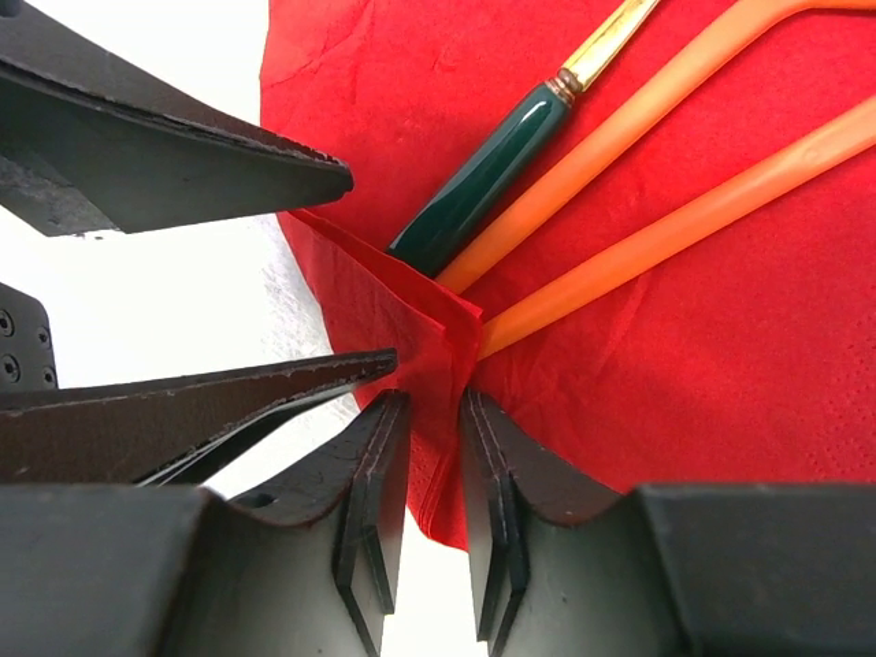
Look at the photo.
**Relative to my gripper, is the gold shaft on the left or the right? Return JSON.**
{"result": "right"}

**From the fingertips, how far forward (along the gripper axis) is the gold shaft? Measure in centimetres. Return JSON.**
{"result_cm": 3.5}

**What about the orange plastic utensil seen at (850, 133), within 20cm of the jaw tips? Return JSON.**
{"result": true}

